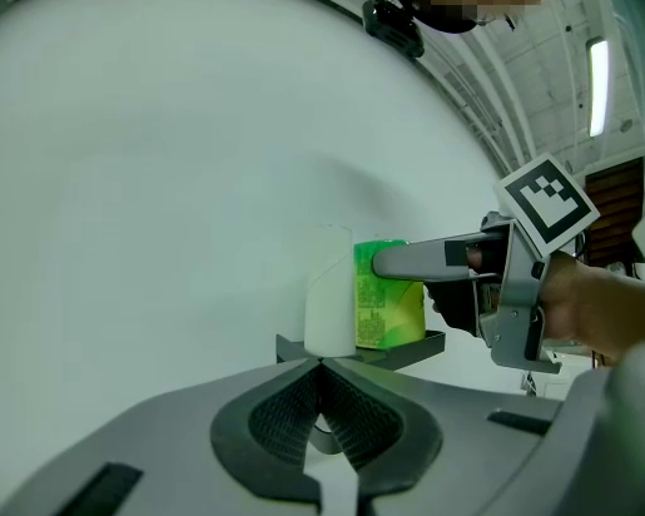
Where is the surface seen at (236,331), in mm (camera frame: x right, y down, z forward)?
(-82, 70, 163)

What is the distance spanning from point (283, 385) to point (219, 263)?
0.137 meters

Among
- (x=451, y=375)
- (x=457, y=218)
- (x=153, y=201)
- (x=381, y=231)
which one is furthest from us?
(x=457, y=218)

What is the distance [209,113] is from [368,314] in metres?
0.295

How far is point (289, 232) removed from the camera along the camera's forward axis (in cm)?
21.0

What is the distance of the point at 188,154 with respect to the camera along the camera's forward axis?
0.163 metres

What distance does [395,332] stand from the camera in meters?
0.154

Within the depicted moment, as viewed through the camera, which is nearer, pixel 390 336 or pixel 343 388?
pixel 343 388

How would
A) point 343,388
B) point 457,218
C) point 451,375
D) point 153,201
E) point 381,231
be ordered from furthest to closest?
point 457,218, point 451,375, point 381,231, point 153,201, point 343,388

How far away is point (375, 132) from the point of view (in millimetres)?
337

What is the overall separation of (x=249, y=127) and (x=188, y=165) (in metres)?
0.095

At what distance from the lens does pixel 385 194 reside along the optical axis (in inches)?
12.06

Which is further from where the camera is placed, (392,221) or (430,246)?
(392,221)

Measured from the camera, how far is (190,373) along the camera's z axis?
0.439 ft

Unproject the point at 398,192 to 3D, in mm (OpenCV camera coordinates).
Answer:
(142, -123, 329)

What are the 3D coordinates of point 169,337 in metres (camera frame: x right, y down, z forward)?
(-0.135, 0.070, 0.132)

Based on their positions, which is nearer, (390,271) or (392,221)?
(390,271)

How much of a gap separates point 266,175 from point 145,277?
0.537 feet

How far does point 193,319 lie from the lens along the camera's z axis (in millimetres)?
146

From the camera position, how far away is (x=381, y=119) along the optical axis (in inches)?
14.31

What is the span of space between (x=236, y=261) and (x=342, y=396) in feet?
0.493

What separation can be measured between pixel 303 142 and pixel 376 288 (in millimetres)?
220

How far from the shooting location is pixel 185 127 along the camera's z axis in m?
0.164
